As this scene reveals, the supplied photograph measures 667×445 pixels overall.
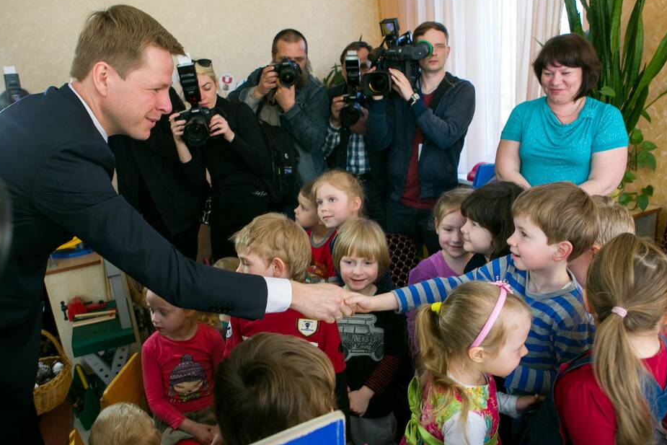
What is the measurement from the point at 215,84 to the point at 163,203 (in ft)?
2.12

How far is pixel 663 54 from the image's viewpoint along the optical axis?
2.70 metres

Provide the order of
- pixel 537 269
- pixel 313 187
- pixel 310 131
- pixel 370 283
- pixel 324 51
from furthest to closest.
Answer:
pixel 324 51, pixel 310 131, pixel 313 187, pixel 370 283, pixel 537 269

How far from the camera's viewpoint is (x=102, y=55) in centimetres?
127

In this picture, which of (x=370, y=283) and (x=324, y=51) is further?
(x=324, y=51)

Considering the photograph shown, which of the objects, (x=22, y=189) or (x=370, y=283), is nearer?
(x=22, y=189)

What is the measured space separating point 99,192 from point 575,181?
6.08ft

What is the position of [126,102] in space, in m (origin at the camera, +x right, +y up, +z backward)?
(-0.50, 0.29, -1.30)

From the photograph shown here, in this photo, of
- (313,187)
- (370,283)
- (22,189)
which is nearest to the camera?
(22,189)

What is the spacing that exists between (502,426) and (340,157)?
1.79 meters

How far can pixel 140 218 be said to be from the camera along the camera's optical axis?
1231mm

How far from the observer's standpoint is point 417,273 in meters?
2.08

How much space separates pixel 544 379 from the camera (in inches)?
58.3

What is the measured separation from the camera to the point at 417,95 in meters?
2.63

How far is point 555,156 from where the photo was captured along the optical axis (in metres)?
2.27

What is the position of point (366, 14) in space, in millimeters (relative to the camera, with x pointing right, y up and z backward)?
(293, 1842, -4875)

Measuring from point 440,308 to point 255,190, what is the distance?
1.63 metres

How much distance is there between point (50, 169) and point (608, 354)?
1.23 m

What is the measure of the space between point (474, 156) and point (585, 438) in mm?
3129

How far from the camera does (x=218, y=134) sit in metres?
2.59

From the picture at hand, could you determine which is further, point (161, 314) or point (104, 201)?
point (161, 314)

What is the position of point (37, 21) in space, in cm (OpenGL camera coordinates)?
(-204, 138, -373)

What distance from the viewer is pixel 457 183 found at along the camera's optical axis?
9.31ft
